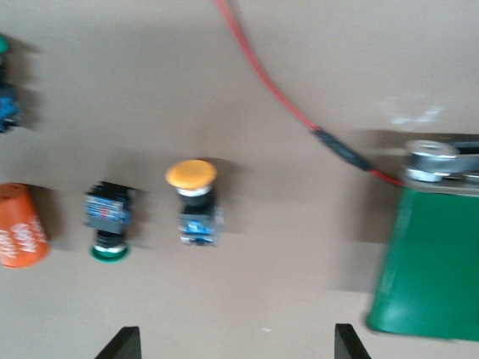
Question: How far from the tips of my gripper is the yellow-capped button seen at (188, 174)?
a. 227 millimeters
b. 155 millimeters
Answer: b.

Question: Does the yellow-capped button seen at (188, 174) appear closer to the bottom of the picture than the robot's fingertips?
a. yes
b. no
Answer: b.

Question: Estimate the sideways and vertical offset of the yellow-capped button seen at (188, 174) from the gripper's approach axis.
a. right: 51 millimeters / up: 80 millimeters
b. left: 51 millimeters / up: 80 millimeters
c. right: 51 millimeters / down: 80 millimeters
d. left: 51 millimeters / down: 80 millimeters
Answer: b.

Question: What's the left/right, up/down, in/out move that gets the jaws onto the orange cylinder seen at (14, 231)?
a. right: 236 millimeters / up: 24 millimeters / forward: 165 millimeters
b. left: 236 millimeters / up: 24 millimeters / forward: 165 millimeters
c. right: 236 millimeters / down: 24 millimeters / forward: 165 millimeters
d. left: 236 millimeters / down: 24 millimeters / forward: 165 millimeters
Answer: b.

